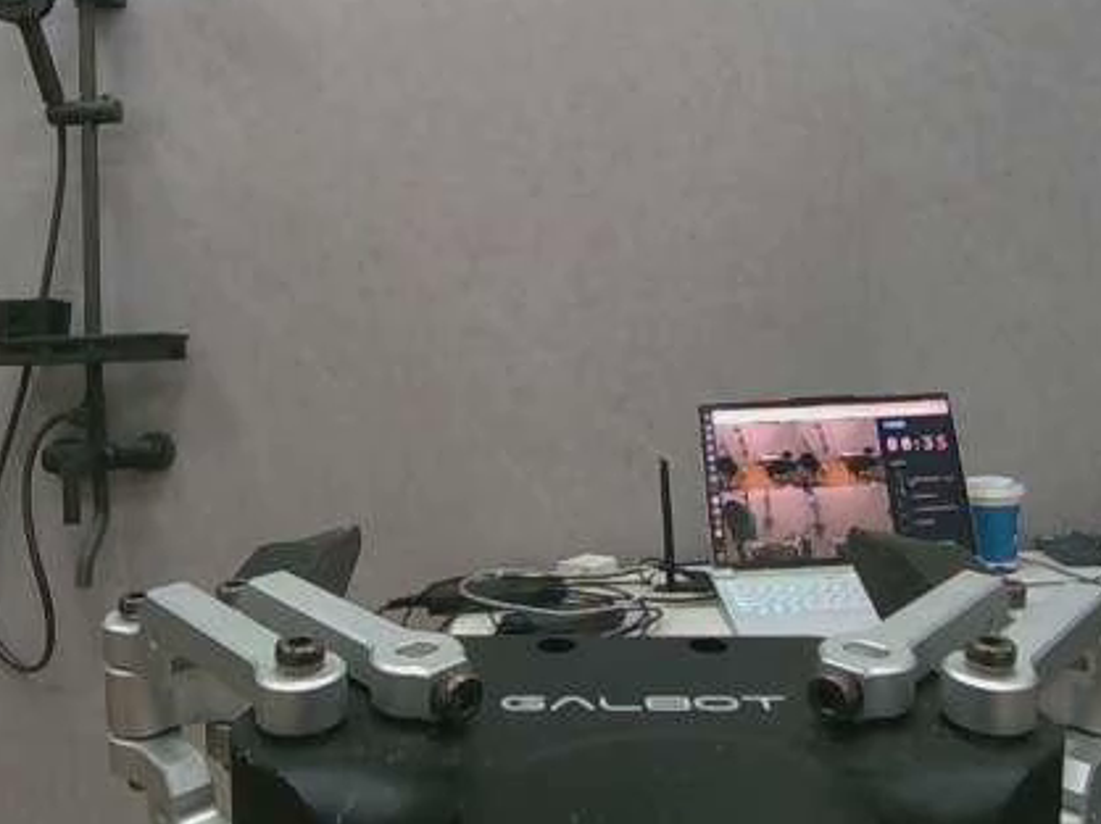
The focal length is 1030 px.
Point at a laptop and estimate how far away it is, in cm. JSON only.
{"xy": [828, 488], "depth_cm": 137.3}
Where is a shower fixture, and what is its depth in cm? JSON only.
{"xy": [90, 211], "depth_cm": 156.2}
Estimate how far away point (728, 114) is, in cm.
160.5
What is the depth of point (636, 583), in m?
1.39
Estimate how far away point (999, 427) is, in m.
1.58
